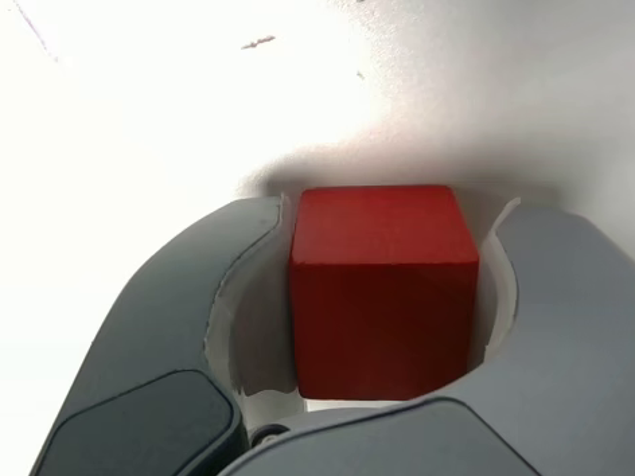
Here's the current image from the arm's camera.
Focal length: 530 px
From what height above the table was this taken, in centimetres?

13.5 centimetres

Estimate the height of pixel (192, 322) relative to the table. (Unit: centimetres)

7.0 centimetres

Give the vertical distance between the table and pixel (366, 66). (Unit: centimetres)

0.0 centimetres

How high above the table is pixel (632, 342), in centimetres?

7.7 centimetres

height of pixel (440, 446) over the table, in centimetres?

9.4 centimetres

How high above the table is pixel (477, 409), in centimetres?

8.9 centimetres

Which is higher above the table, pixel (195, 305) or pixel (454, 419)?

Pixel (454, 419)

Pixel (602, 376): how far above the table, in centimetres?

8.3 centimetres

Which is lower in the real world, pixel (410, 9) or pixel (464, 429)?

Pixel (410, 9)

